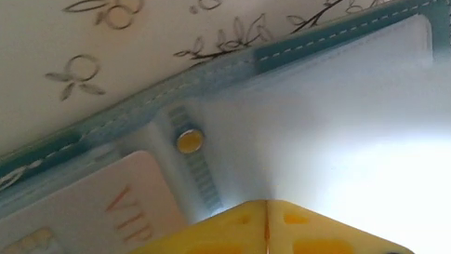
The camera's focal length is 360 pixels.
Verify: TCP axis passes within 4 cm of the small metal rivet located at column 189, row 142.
yep
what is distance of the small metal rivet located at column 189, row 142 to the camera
8.9 cm
